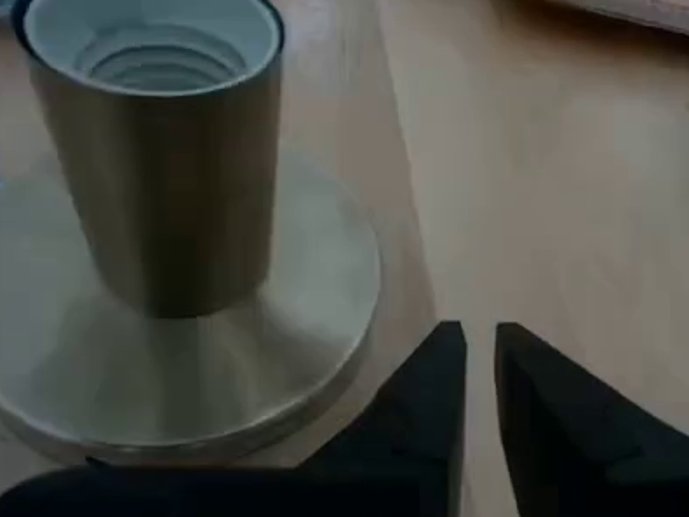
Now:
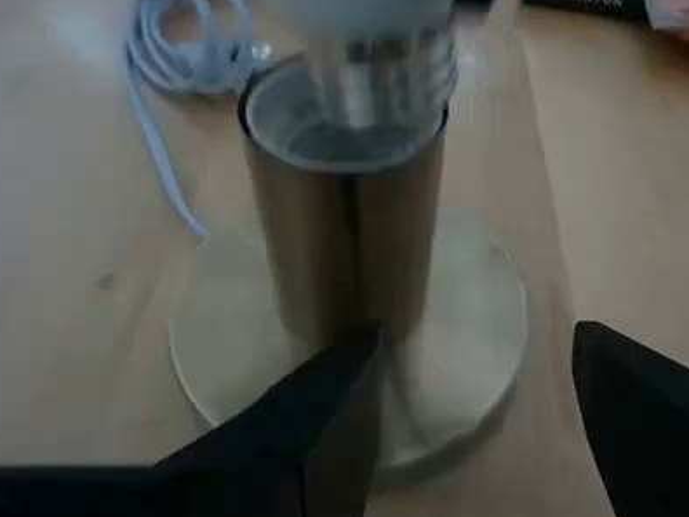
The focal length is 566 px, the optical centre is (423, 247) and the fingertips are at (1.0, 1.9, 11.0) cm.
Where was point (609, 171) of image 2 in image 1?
[463, 125]
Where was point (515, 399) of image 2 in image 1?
[368, 356]
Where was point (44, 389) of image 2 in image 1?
out of view
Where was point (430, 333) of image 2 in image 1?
[275, 288]
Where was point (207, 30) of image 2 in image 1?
out of view
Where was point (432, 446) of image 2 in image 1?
[279, 406]
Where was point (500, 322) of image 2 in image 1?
[352, 279]
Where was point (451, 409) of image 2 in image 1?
[300, 368]
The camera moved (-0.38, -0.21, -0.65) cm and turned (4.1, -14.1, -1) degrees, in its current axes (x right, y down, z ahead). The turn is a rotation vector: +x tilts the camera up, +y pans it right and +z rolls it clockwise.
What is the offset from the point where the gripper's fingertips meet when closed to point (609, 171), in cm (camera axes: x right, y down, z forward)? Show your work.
Match in image 1: (463, 125)
Lens distortion: small
Corrected for the turn = (463, 125) rotated by (-4.1, 14.1, 1) degrees = (609, 164)
Shift in y = 164 - 171 = -7 px, too small to triangulate
Estimated depth ≈ 21.8 cm
Right of the camera = (x - centre x) * depth / focal length = (609 - 423) * 21.8 / 566 = 7.2 cm
Down from the camera = (y - centre y) * depth / focal length = (171 - 247) * 21.8 / 566 = -2.9 cm
Offset = (right, down, depth) - fingertips = (7.2, -2.9, 21.8) - (1.0, 1.9, 11.0) = (6.2, -4.8, 10.8) cm
Is that point where the fingertips would close? no
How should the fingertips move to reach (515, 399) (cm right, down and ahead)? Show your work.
Match in image 1: (368, 356)
Lens distortion: small
Corrected for the turn = (368, 356) rotated by (-4.1, 14.1, 1) degrees = (506, 400)
Shift in x = 506 - 515 = -9 px, too small to triangulate
Estimated depth ≈ 15.0 cm
Right of the camera = (x - centre x) * depth / focal length = (515 - 423) * 15.0 / 566 = 2.4 cm
Down from the camera = (y - centre y) * depth / focal length = (399 - 247) * 15.0 / 566 = 4.0 cm
Offset = (right, down, depth) - fingertips = (2.4, 4.0, 15.0) - (1.0, 1.9, 11.0) = (1.4, 2.1, 4.0) cm
Is that point where the fingertips would close? no
